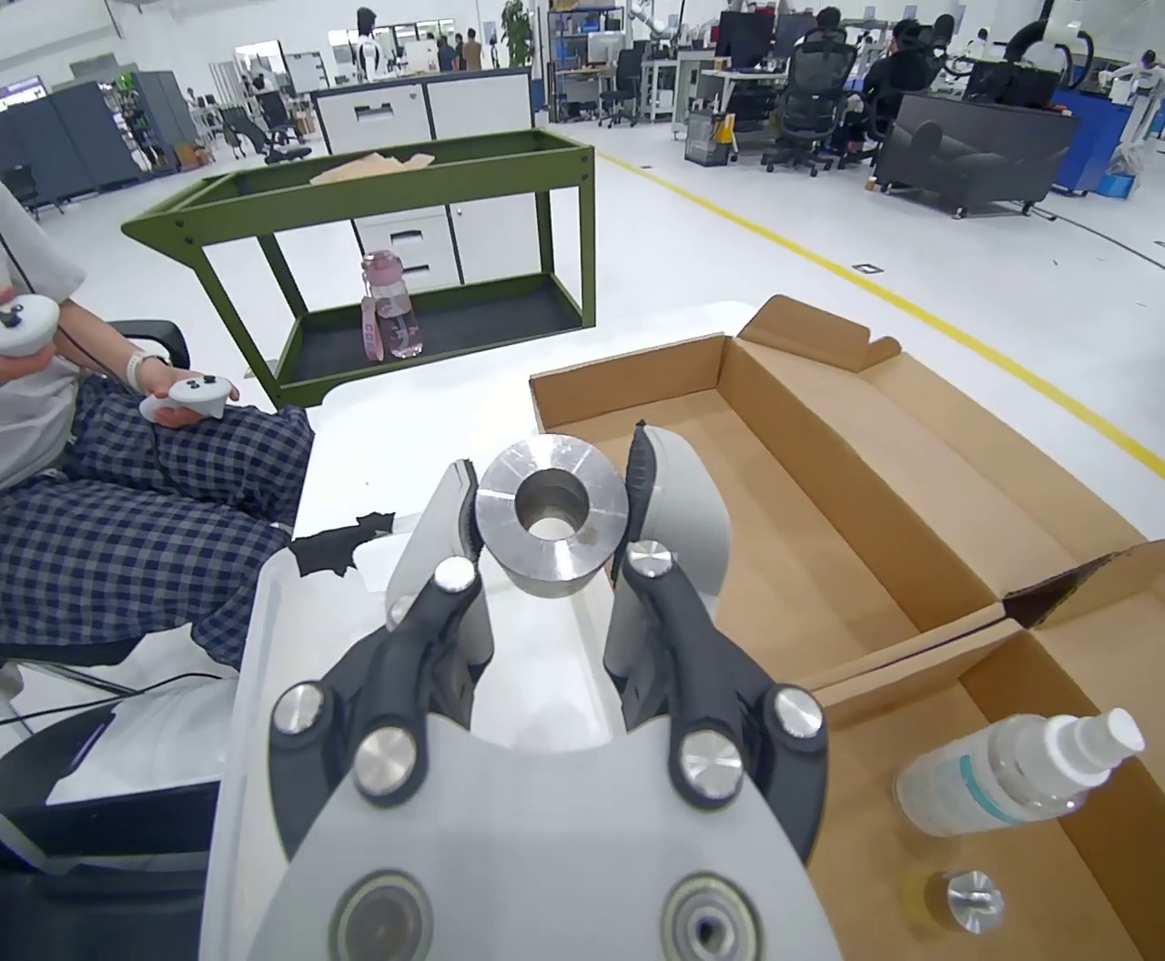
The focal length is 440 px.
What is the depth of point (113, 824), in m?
0.46
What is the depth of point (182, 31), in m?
4.15
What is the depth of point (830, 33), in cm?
289.6
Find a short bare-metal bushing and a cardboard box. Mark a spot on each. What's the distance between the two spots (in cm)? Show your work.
Short bare-metal bushing: at (560, 475), depth ≈ 11.7 cm
Cardboard box: at (887, 511), depth ≈ 29.3 cm
Offset across the image ≈ 23.0 cm
Depth offset = 29.3 - 11.7 = 17.6 cm
Distance = √(offset across the image² + depth offset²) = √(23.0² + 17.6²) = 29.0 cm
